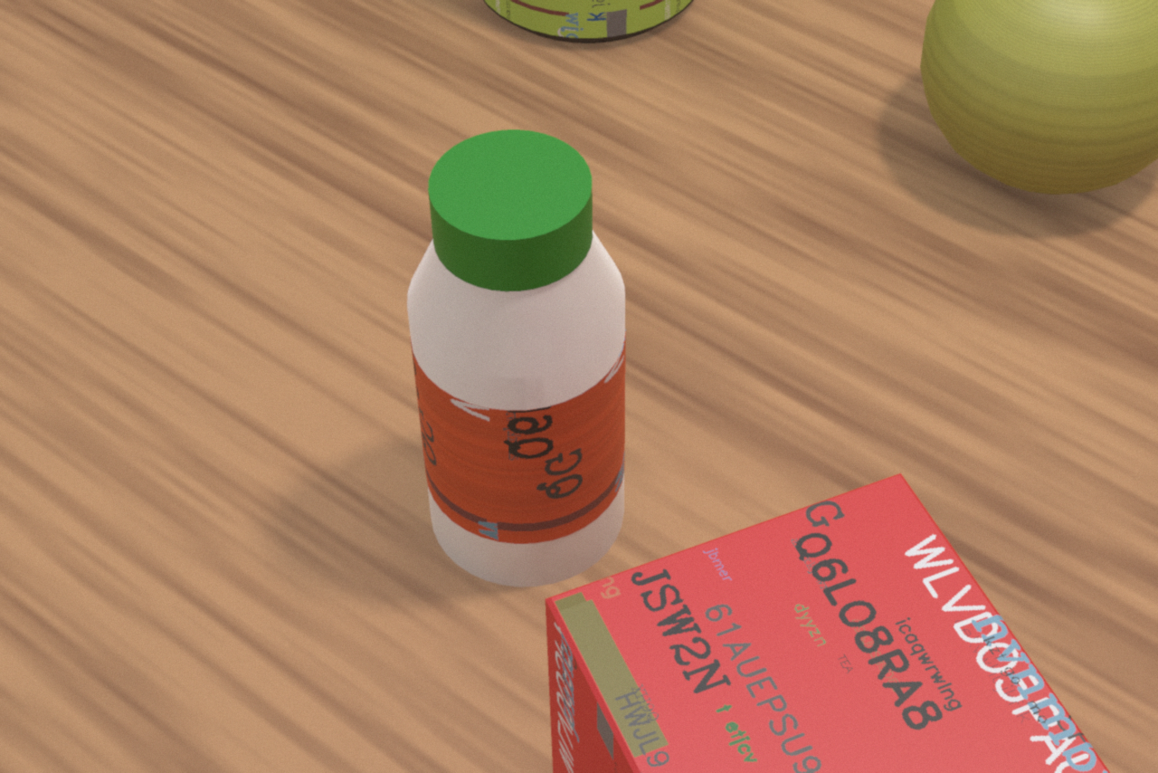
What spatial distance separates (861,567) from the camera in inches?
12.44

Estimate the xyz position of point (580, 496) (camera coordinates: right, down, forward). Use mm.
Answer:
(0, 22, 393)

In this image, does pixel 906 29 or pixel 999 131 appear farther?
pixel 906 29

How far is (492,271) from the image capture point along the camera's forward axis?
349 millimetres

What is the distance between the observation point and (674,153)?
0.502 m

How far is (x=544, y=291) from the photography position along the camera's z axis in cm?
35.5

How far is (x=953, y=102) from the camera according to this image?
0.464 m

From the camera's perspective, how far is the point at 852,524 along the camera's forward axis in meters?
0.322

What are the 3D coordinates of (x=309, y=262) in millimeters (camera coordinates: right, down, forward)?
(-66, -31, 477)

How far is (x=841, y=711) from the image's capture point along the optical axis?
298mm

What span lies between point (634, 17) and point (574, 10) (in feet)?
0.056

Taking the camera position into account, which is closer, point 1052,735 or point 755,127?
point 1052,735

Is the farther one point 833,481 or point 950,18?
point 950,18

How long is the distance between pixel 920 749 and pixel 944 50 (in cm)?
22.0

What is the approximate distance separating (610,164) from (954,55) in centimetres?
9.3

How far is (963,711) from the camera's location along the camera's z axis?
0.297m

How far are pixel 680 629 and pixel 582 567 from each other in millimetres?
104
